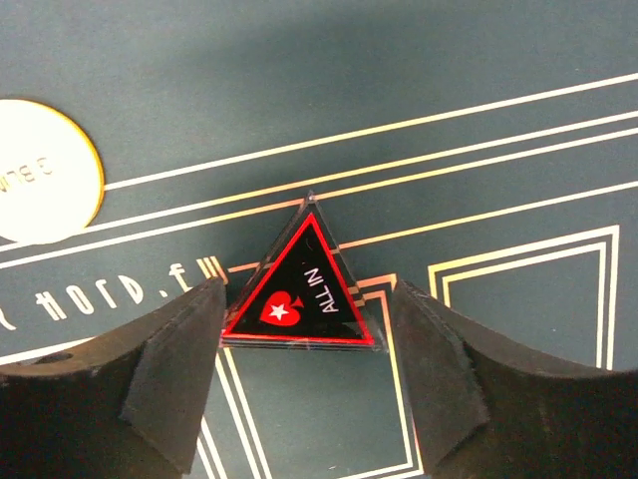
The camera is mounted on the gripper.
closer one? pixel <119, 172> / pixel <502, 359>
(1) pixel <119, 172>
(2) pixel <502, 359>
(2)

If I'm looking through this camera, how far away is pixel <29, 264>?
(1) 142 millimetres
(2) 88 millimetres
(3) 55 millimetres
(1)

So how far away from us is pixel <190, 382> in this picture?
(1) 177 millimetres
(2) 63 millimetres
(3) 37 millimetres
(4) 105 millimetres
(4)

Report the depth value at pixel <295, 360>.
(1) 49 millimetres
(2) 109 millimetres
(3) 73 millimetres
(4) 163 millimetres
(4)

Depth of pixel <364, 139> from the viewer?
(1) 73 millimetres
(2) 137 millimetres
(2)

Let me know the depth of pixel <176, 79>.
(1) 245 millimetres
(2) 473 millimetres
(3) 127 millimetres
(3)

